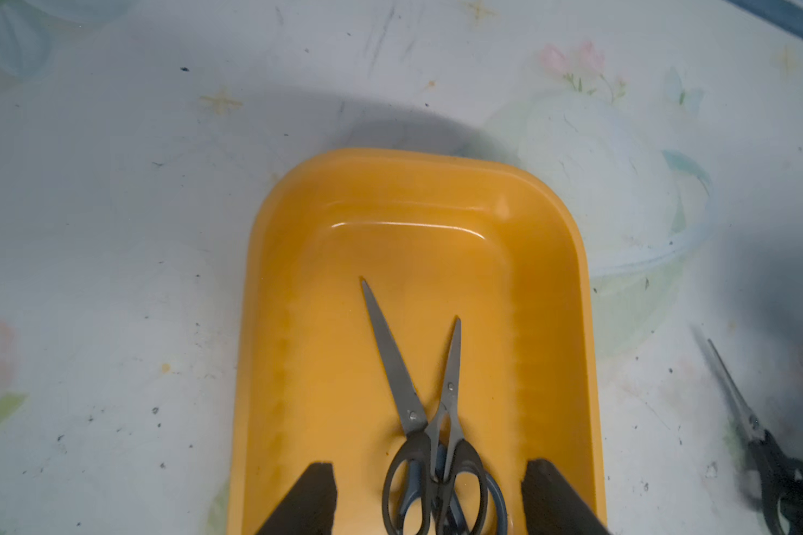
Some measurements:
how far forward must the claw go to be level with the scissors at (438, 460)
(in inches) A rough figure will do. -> 3 inches forward.
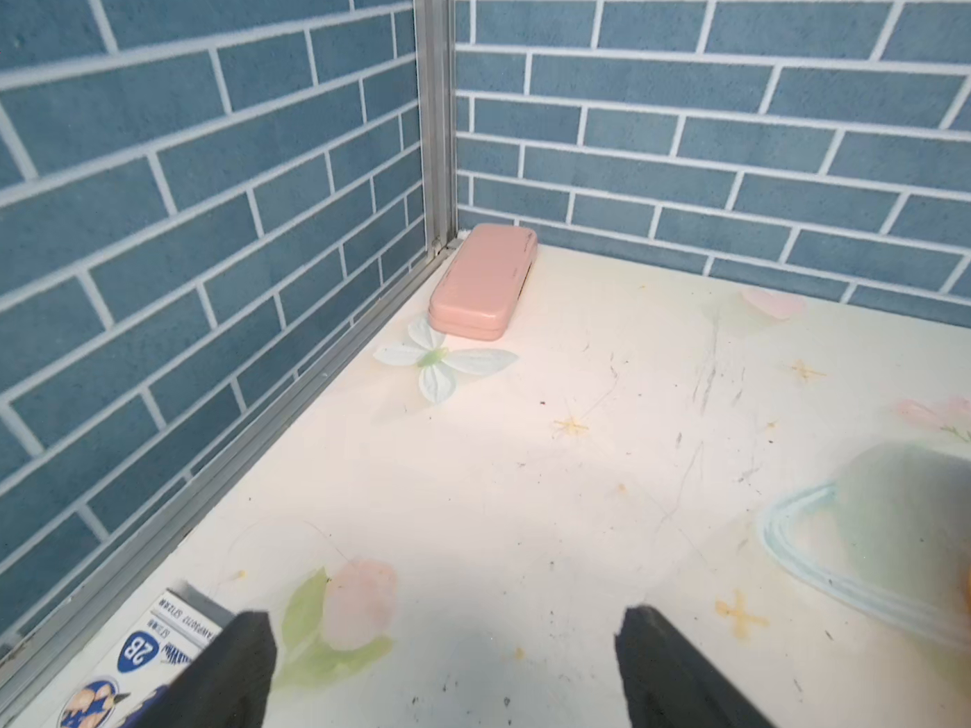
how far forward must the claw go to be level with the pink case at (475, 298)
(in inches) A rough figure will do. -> 12 inches forward.
